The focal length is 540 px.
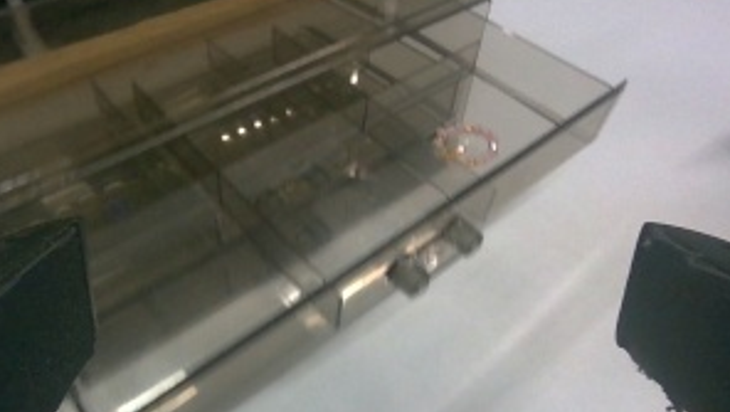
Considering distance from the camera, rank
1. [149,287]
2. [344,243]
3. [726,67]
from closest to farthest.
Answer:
[149,287]
[344,243]
[726,67]

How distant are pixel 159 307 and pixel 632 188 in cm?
26.9

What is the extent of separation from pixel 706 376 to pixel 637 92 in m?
0.36

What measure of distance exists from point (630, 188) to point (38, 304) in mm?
326

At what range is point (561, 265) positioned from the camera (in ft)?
0.93

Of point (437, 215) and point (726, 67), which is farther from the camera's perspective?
point (726, 67)

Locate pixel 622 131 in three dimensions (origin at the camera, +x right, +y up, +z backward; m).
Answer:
(0.164, 0.047, -0.365)

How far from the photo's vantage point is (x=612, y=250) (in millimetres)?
293

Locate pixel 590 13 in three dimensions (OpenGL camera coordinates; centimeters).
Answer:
(18.6, 16.1, -47.3)

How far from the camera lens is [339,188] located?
0.844 feet

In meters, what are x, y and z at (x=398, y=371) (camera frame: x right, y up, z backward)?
(0.014, -0.072, -0.235)

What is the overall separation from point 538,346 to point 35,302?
0.740 ft

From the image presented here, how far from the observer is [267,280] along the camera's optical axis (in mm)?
260

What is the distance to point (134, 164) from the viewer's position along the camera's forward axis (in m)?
0.17

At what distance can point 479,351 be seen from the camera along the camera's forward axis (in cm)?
24.5

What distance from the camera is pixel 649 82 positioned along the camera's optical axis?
406 mm

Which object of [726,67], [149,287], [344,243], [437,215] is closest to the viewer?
[437,215]

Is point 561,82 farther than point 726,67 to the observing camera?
No

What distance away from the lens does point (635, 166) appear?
341 mm

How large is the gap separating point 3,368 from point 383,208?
9.68 inches

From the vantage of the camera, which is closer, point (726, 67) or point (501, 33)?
point (501, 33)

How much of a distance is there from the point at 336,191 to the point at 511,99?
9.2 centimetres

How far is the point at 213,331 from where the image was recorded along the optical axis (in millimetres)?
238
